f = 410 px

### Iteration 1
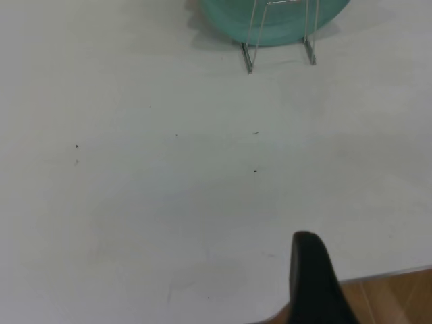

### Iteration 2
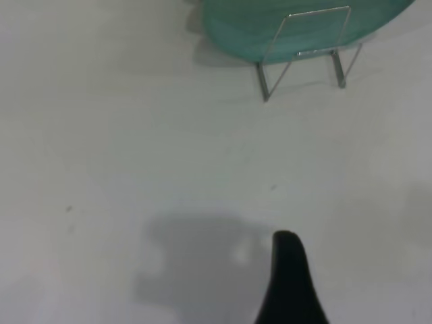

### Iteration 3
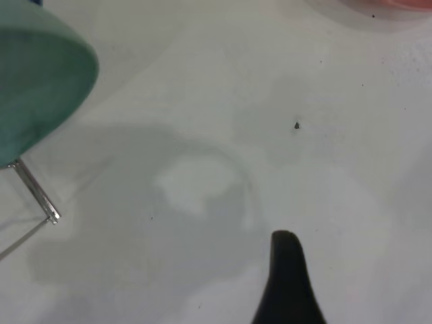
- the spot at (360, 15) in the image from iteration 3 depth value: 31.8 cm.
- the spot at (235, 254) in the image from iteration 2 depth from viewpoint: 42.7 cm.
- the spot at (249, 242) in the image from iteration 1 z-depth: 43.4 cm.
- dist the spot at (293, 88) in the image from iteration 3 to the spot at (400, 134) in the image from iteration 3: 9.5 cm.
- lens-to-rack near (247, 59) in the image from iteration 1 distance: 55.5 cm.
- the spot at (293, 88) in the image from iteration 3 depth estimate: 30.0 cm.
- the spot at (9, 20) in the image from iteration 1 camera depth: 60.1 cm.
